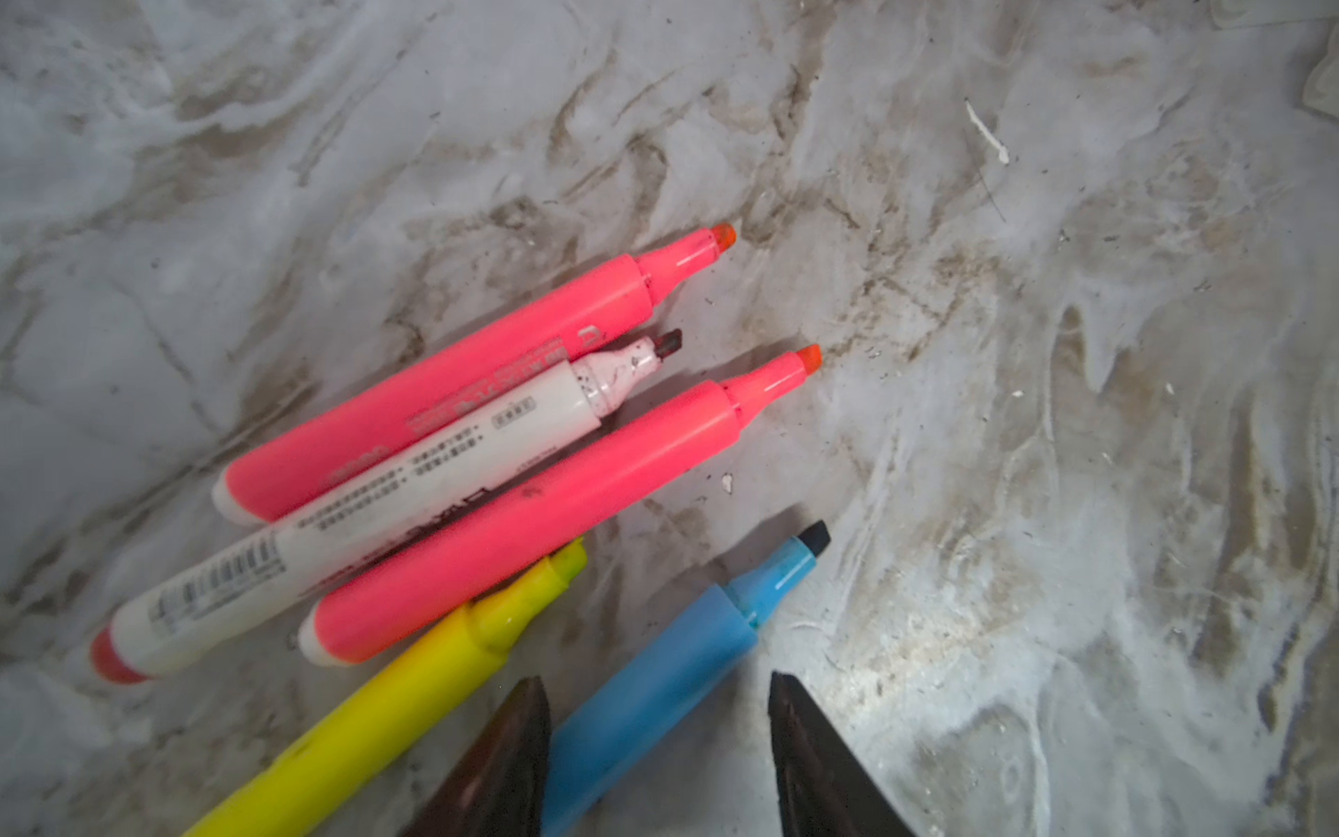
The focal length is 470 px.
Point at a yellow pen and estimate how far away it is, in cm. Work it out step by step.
Position in the image: (443, 667)
Edges: (374, 677), (422, 734)
Size in pixels = √((422 - 374)² + (734 - 677)²) = 75 px
Real size ≈ 1.5 cm
Distance = focal length × real size / size in pixels = 470 × 1.5 / 75 = 9.4 cm
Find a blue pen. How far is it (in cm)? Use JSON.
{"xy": [662, 684], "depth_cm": 9.5}
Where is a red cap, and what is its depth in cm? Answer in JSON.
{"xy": [109, 664], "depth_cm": 9.0}
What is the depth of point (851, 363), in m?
0.117
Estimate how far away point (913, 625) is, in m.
0.112
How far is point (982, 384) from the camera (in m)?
0.118
